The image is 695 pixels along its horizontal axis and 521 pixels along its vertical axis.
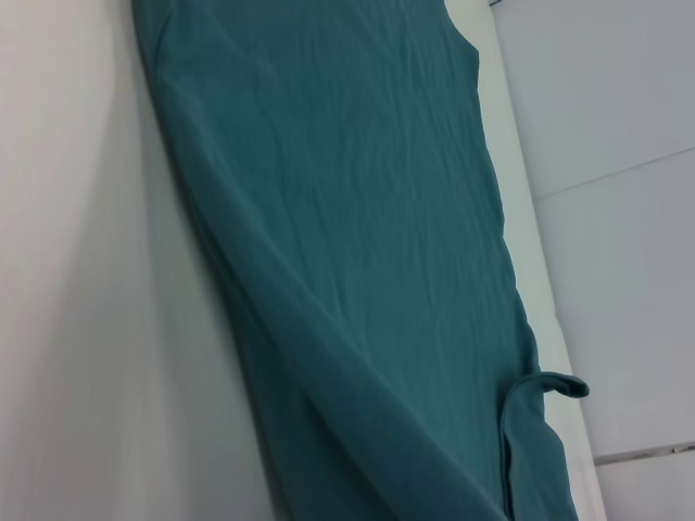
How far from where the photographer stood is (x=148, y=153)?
8.75 inches

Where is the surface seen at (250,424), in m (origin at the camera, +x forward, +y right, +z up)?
(0.231, -0.031, -0.056)

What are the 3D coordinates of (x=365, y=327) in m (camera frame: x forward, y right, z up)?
(0.327, 0.012, -0.031)

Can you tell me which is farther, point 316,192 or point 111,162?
point 316,192

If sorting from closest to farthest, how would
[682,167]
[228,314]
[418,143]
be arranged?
[228,314] → [418,143] → [682,167]

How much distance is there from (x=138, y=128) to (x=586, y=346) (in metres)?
0.78

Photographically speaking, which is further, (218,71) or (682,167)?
(682,167)

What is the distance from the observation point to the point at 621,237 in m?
0.90

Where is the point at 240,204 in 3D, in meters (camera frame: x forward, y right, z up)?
(0.250, -0.038, 0.023)

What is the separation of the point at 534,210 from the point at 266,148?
76.5 centimetres

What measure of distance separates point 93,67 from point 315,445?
153 mm

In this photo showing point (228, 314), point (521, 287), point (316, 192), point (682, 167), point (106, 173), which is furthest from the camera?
point (682, 167)

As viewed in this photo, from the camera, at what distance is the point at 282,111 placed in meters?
0.31

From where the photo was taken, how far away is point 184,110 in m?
0.24

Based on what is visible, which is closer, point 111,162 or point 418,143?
point 111,162

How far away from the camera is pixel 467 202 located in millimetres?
592

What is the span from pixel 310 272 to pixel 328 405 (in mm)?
63

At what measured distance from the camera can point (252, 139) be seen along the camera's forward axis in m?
0.28

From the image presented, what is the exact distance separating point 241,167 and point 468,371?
259mm

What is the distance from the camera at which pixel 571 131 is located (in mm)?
984

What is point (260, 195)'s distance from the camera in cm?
26.9

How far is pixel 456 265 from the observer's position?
19.86 inches

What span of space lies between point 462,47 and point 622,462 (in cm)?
53.4
